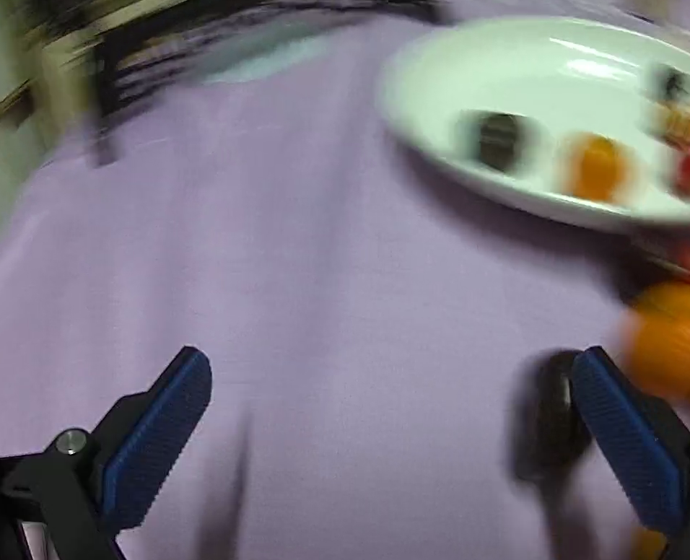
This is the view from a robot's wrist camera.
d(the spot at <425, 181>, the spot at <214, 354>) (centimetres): 14.3
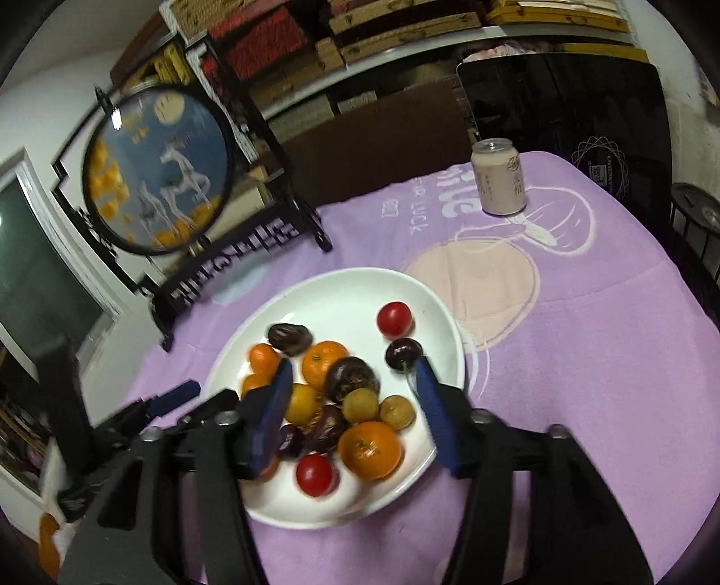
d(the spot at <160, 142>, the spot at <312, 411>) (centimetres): 44.4
